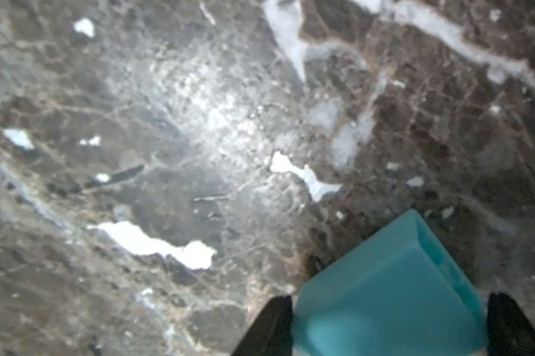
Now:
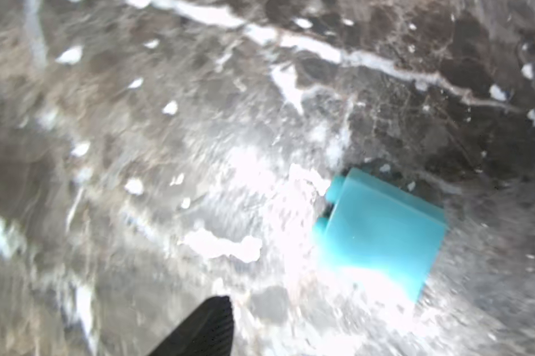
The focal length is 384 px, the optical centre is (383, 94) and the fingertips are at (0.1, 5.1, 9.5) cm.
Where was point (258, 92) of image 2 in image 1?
[238, 32]
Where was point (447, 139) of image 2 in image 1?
[514, 158]
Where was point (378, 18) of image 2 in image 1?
out of view
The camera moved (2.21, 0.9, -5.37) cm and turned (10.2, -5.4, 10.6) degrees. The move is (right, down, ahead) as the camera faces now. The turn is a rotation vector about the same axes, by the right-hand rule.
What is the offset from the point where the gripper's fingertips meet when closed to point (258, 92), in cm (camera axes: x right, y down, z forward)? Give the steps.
In image 1: (238, 32)
Lens distortion: small
Without the rotation = (238, 32) rotated by (-10.2, 5.4, -10.6) degrees = (276, 125)
Shift in y = 125 - 92 = 33 px
Pixels from centre = 125 - 94 = 31 px
Depth = (focal length * move down - pixels from centre * move ahead) / shift = (384 * 0.9 - 31 * (-5.37)) / 33 = (345.6 - (-166.47)) / 33 = 512.07 / 33 = 15.5 cm
Right of the camera = (x - centre x) * depth / focal length = (258 - 383) * 15.5 / 384 = -5.0 cm
Down from the camera = (y - centre y) * depth / focal length = (92 - 94) * 15.5 / 384 = -0.1 cm
From the fingertips = (right, down, depth) - fingertips = (-5.0, -0.1, 15.5) - (0.1, 5.1, 9.5) = (-5.1, -5.2, 6.0) cm
Between the fingers? no
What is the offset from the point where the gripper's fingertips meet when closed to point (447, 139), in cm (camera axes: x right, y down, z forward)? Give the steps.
In image 1: (514, 158)
Lens distortion: small
Without the rotation = (514, 158) rotated by (-10.2, 5.4, -10.6) degrees = (580, 204)
Shift in x = 580 - 447 = 133 px
Pixels from centre = 580 - 383 = 197 px
Depth = (focal length * move right - pixels from centre * move ahead) / shift = (384 * 2.21 - 197 * (-5.37)) / 133 = (848.64 - (-1057.89)) / 133 = 1906.53 / 133 = 14.3 cm
Right of the camera = (x - centre x) * depth / focal length = (447 - 383) * 14.3 / 384 = 2.4 cm
Down from the camera = (y - centre y) * depth / focal length = (139 - 94) * 14.3 / 384 = 1.7 cm
From the fingertips = (right, down, depth) - fingertips = (2.4, 1.7, 14.3) - (0.1, 5.1, 9.5) = (2.3, -3.4, 4.8) cm
Between the fingers? no
